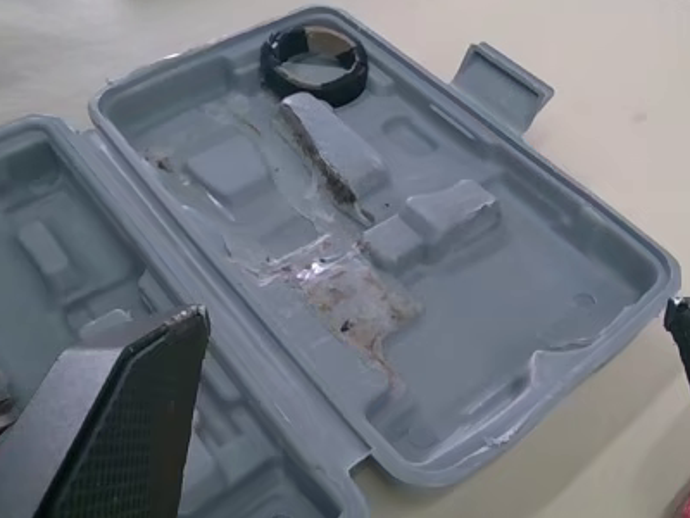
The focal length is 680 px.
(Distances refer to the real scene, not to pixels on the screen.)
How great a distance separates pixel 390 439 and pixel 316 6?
0.200 m

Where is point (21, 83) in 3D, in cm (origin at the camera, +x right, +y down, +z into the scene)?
(-14.1, -7.6, 30.2)

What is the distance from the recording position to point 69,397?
7.0 cm

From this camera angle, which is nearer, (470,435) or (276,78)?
(470,435)

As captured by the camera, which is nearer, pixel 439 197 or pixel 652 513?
pixel 652 513

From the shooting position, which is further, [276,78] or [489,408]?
[276,78]

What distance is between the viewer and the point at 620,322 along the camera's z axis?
0.202 m

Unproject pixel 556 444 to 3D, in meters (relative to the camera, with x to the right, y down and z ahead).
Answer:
(0.063, 0.055, 0.199)

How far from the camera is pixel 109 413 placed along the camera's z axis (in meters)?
0.069

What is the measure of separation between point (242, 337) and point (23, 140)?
4.64 inches

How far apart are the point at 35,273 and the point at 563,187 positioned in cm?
18.2

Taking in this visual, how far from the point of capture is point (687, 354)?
9.5 cm

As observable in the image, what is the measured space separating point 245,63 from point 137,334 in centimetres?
22.9

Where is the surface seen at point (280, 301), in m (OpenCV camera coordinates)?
(-0.020, 0.013, 0.210)

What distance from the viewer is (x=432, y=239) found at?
0.229 meters

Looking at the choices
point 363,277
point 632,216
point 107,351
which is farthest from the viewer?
point 632,216

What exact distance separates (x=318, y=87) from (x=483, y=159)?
0.242ft

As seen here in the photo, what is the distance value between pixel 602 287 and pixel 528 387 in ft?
0.180

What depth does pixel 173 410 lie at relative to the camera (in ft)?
0.290

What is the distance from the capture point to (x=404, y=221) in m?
0.236

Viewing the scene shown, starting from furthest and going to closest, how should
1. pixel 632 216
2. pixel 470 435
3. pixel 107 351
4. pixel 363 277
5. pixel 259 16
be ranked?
1. pixel 259 16
2. pixel 632 216
3. pixel 363 277
4. pixel 470 435
5. pixel 107 351

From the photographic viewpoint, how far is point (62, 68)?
0.310m

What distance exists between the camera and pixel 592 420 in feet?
0.669
